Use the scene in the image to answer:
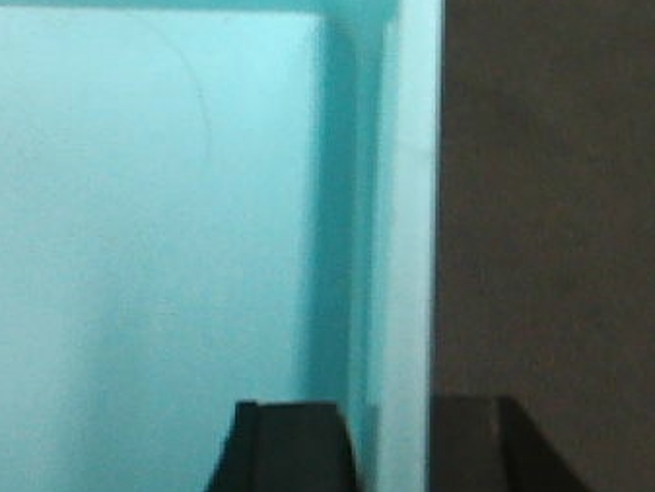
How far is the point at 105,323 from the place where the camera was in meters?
0.208

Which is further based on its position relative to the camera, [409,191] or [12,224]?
[12,224]

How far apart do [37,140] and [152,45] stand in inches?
1.43

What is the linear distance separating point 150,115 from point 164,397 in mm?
64

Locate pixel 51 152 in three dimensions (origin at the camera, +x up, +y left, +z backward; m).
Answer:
(0.021, 0.061, -0.217)

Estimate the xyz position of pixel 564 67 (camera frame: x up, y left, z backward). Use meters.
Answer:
(0.117, -0.155, -0.617)

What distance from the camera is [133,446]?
0.211 m

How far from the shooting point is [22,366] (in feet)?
0.675

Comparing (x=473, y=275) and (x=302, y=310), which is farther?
(x=473, y=275)

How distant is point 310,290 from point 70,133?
65 millimetres

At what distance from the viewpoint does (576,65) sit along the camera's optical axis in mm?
618

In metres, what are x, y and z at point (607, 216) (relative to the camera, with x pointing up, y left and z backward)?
(0.017, -0.163, -0.554)

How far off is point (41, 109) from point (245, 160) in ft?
0.157

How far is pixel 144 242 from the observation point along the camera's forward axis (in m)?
0.210

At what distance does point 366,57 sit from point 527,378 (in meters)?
0.310

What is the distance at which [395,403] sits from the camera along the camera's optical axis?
10.0 cm

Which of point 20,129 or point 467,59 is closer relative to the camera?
point 20,129

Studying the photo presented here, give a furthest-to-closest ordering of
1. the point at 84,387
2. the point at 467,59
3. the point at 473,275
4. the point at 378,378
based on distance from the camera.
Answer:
the point at 467,59 > the point at 473,275 > the point at 84,387 > the point at 378,378

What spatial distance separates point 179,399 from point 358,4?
102 mm

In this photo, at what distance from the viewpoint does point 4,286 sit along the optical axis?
207mm

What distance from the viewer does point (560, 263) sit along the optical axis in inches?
21.19

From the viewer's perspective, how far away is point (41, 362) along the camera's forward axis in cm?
20.6

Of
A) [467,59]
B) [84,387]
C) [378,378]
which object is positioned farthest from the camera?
[467,59]
